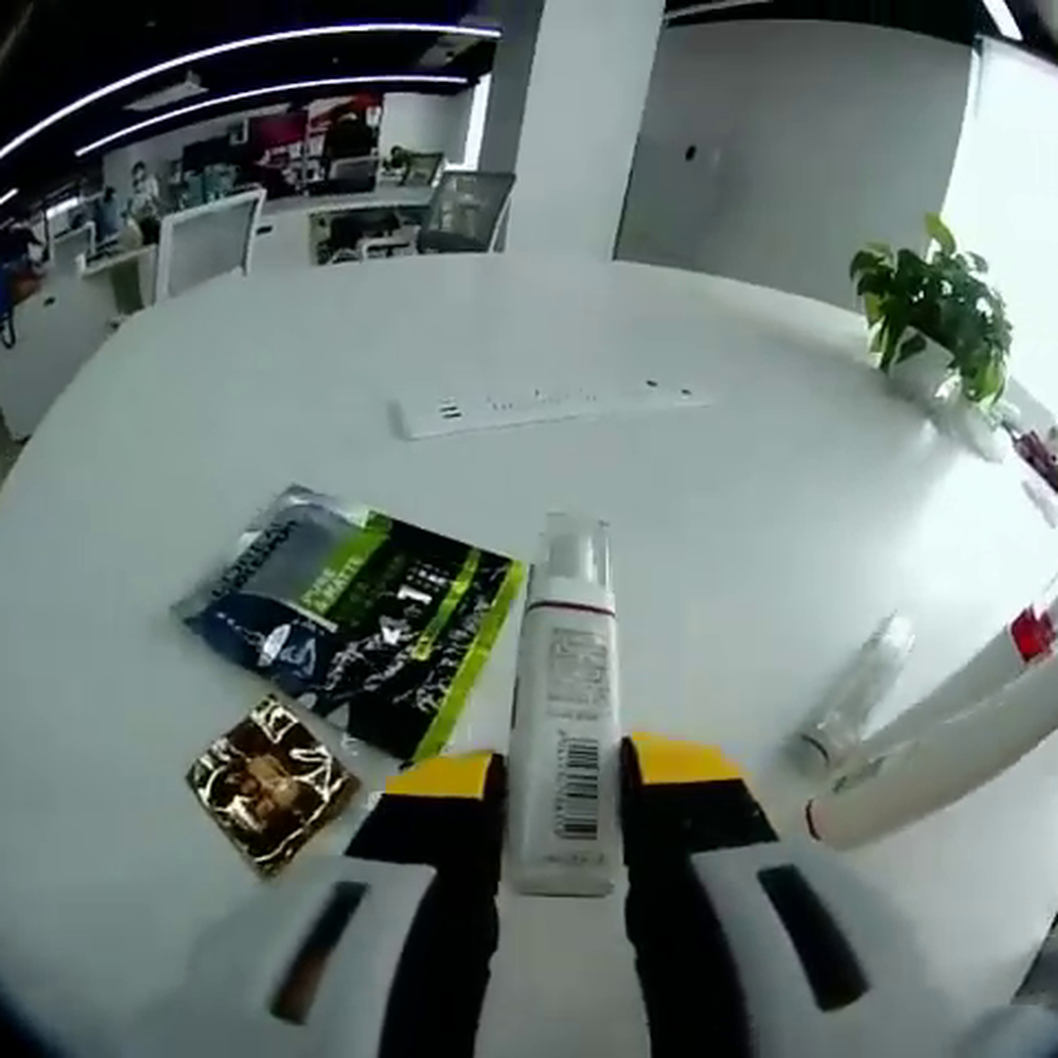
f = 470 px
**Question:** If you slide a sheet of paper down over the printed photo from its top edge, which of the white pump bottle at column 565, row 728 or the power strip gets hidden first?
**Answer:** The power strip.

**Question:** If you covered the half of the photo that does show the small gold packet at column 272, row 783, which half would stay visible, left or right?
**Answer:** Right.

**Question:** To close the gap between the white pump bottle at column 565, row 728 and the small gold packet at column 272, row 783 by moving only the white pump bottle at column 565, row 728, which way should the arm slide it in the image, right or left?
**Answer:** Left.

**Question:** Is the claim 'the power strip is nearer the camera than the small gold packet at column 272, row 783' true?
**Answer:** No.

